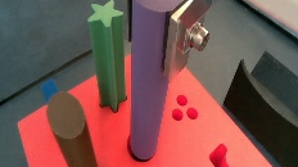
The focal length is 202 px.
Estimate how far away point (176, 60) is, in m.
0.124
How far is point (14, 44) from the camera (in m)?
0.328
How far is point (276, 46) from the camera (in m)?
0.416
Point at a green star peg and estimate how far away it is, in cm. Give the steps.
Position in the image: (107, 51)
Endpoints: (94, 58), (123, 54)
Size in the image = √((123 − 94)² + (58 − 54)²) = 29 px
True size ≈ 3.2 cm
Depth = focal length × true size / size in the image = 202 × 3.2 / 29 = 22.3 cm
